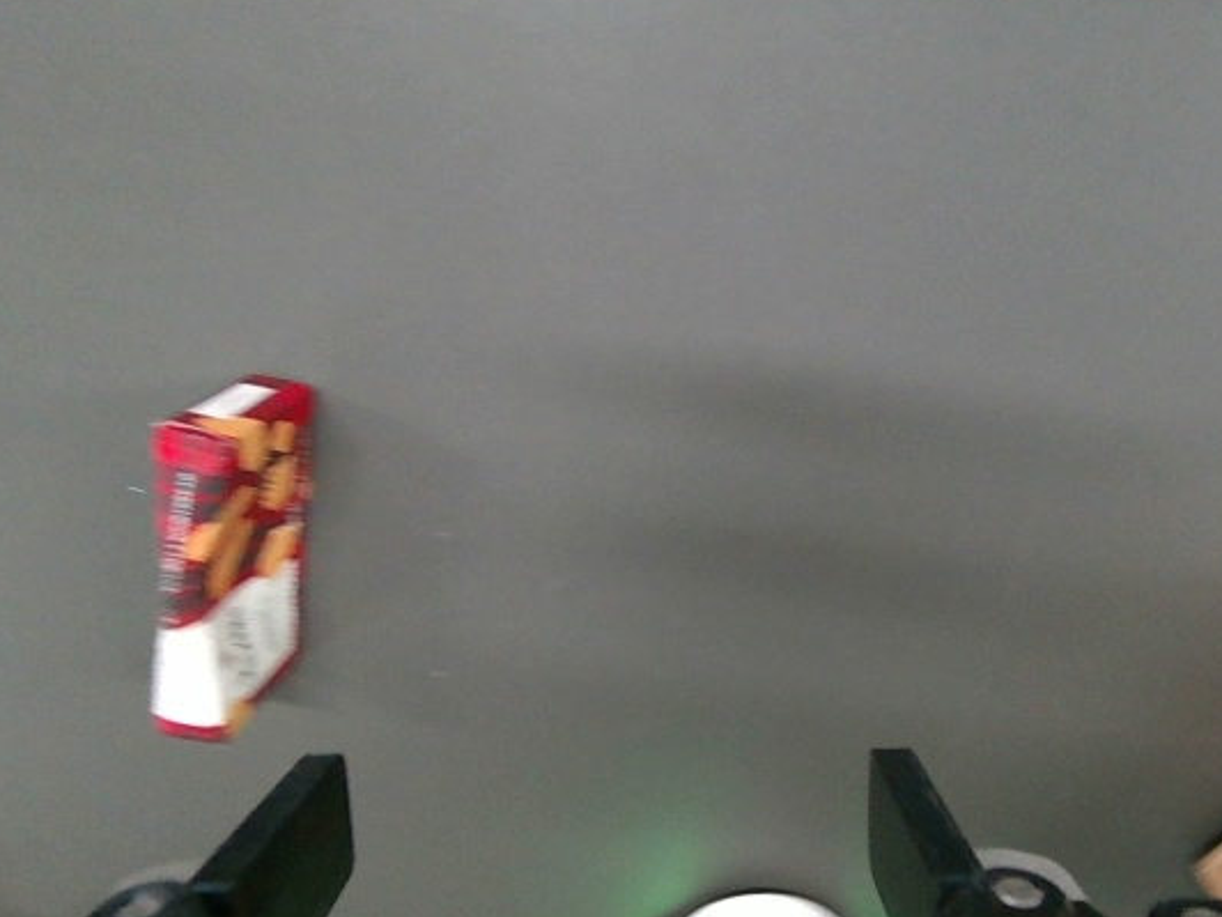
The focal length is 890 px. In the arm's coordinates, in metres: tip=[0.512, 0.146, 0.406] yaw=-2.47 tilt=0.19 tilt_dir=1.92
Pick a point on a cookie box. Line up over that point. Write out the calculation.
Cookie box: pixel (228, 552)
Spot straight below the gripper: (683, 333)
Error right in the image ≈ -0.265 m
Error up in the image ≈ -0.114 m
Image right, in the arm's axes = (cos(yaw), sin(yaw)) = (cos(-2.47), sin(-2.47)) = (-0.783, -0.622)
Image up, in the arm's axes = (-sin(yaw), cos(yaw)) = (0.622, -0.783)
Move = error right × image right + error up × image up = -0.265 × (-0.783, -0.622) + (-0.114) × (0.622, -0.783) = (0.137, 0.254) m
New position = tip + move = (0.512, 0.146) + (0.137, 0.254) = (0.649, 0.400) m
Distance to move = √(0.137² + 0.254²) = 0.289 m
Lined up before moving (within 0.02 m)? 0.289 ≥ 0.02, so no
